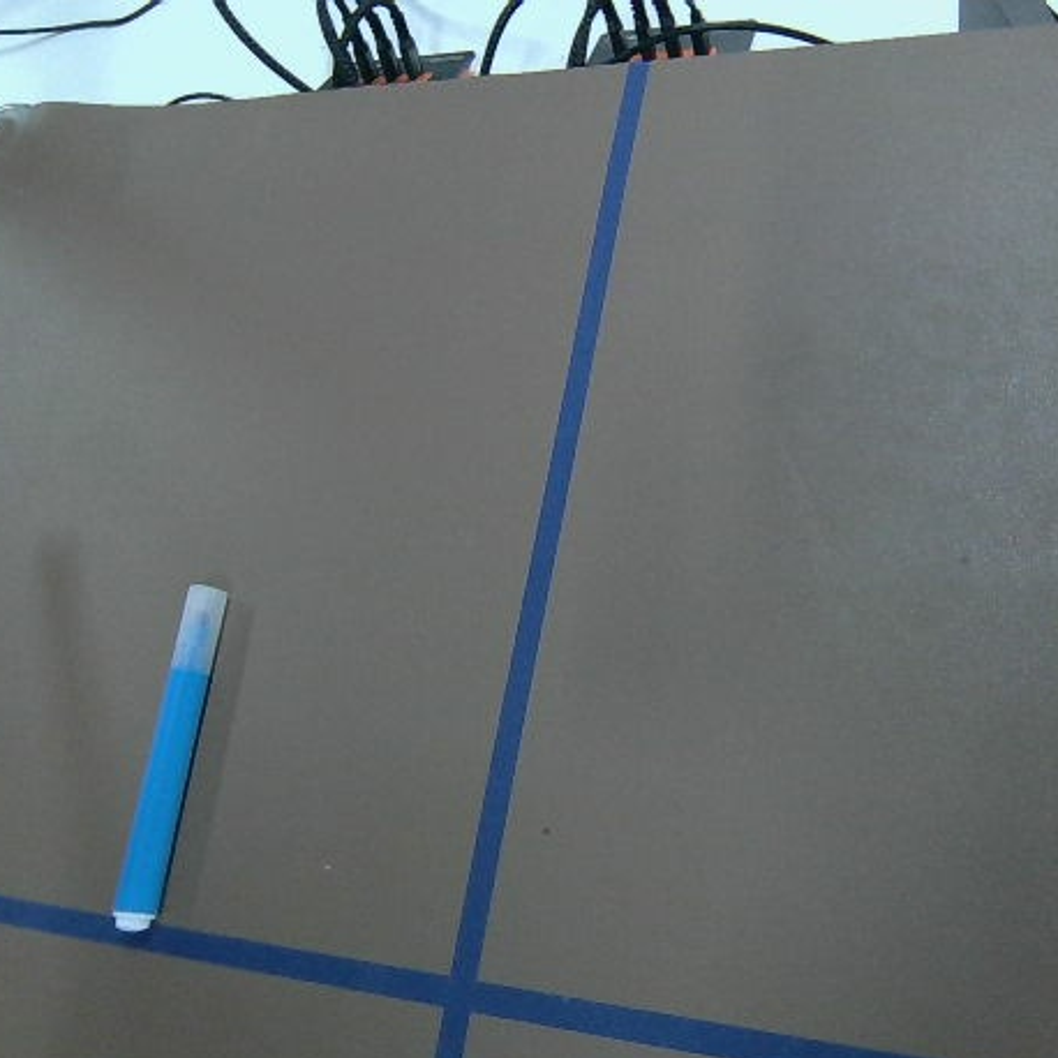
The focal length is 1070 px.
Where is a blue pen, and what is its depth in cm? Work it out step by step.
Pixel: (158, 814)
Opposite edges: (131, 932), (207, 587)
Apparent size = √((207 - 131)² + (932 - 587)²) = 353 px
Real size ≈ 13.3 cm
Depth = focal length · real size / apparent size = 1070 · 13.3 / 353 = 40.3 cm
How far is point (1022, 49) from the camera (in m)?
0.438
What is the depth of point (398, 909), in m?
0.381
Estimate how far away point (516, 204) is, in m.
0.480
